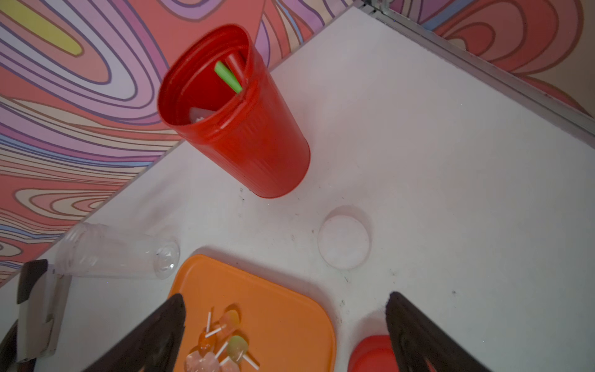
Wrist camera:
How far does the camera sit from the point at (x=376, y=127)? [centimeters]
28 cm.
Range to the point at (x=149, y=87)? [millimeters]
360 mm.
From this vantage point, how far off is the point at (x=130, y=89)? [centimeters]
35 cm.
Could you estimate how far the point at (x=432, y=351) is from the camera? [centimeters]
7 cm.
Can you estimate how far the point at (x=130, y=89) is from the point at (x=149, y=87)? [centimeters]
3 cm.
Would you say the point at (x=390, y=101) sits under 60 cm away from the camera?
Yes.
